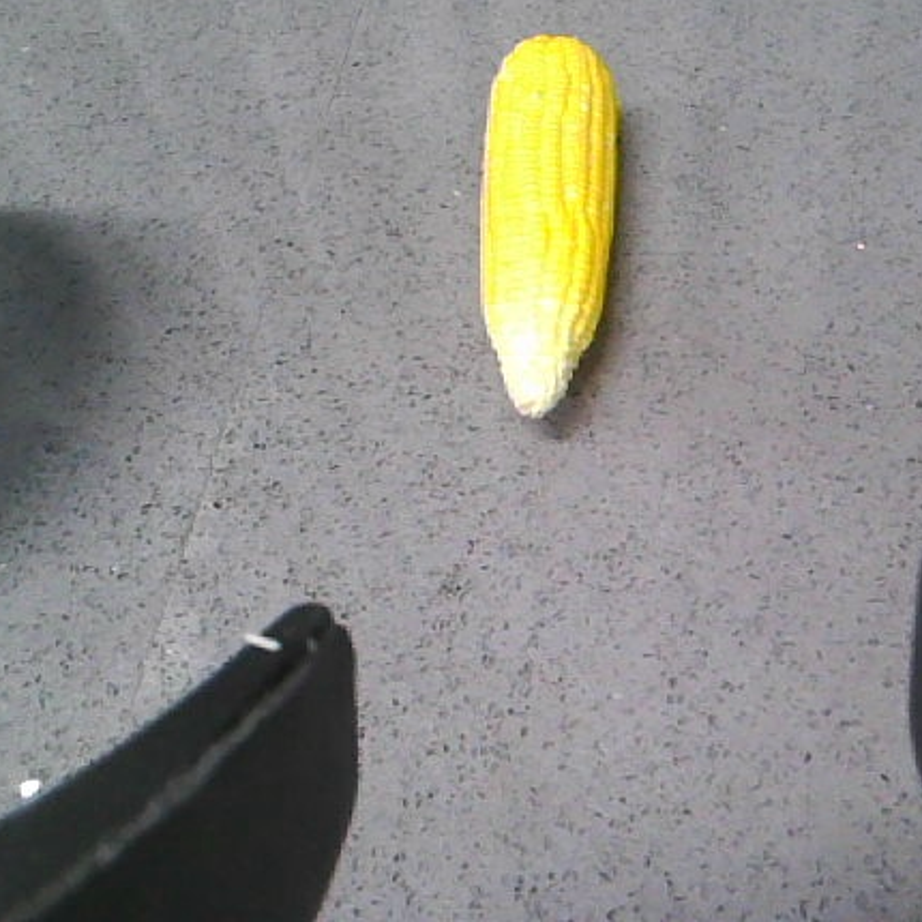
Edge to edge, the corn at (552, 106) spans 0.05 m.
